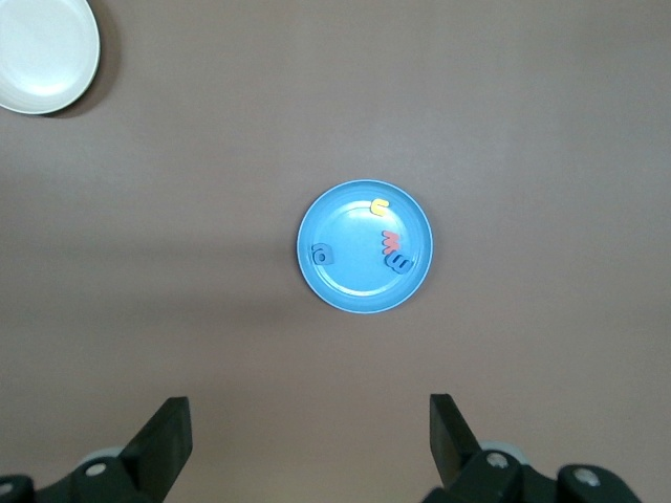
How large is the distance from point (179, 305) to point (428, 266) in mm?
383

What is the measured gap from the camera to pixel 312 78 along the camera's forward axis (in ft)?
1.916

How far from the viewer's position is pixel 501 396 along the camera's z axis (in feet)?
2.117

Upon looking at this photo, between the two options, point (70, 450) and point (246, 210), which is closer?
point (246, 210)

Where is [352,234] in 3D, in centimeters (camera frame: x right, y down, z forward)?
(2.2, -2.8, 60.9)

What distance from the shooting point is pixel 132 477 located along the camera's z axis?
0.109m

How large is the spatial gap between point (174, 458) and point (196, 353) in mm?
538

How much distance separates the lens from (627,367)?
63.9 centimetres

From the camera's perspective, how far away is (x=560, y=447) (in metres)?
0.656

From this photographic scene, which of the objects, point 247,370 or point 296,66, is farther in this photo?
point 247,370

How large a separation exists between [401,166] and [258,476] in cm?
54.8

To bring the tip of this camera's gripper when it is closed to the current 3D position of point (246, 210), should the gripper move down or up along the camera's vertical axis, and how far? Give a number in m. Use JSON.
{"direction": "up", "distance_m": 0.124}

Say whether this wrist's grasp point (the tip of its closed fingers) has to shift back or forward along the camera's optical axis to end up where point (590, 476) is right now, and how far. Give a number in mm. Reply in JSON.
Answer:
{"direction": "back", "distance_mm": 70}

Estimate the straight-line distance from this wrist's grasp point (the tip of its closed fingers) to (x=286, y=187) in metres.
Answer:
0.472

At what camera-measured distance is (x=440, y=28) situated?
1.887 feet

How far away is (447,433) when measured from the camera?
0.403 ft

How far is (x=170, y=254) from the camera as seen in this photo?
616 millimetres

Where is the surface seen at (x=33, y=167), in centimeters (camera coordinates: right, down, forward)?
(-45.5, -12.9, 59.9)

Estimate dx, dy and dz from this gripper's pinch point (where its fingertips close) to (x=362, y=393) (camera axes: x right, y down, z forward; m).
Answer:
(0.050, 0.164, 0.481)

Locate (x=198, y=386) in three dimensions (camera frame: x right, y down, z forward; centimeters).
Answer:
(-22.1, 21.2, 64.3)

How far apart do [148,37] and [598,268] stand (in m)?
0.752

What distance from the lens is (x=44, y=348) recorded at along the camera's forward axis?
63.6cm

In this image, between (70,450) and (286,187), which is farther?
(70,450)

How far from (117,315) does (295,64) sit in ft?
1.534

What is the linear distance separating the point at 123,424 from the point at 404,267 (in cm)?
51.8
